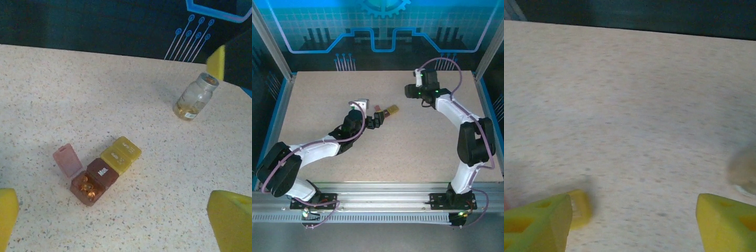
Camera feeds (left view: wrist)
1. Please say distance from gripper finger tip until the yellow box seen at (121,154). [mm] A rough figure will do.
about 203 mm
